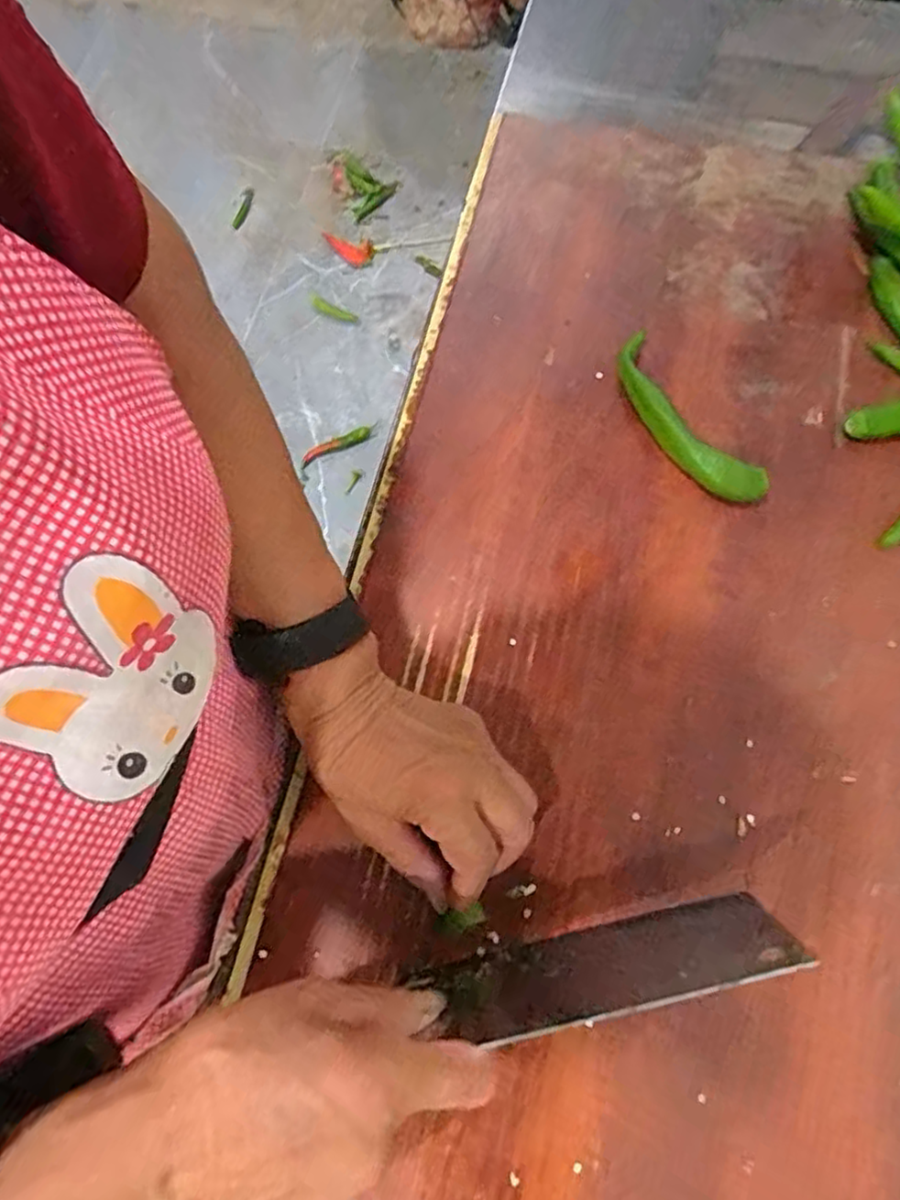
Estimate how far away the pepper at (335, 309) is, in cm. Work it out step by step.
Endpoints: (311, 300), (358, 323)
True size ≈ 10.5 cm
Size in pixels = sqrt((358 - 311)^2 + (323 - 300)^2) = 52 px
Focal length ≈ 660 px
Depth = focal length * true size / size in pixels = 660 * 10.5 / 52 = 133.3 cm
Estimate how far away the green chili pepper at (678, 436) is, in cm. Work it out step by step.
Endpoints: (619, 351), (756, 503)
True size ≈ 12.6 cm
Size in pixels = sqrt((756 - 619)^2 + (503 - 351)^2) = 205 px
Depth = focal length * true size / size in pixels = 660 * 12.6 / 205 = 40.6 cm
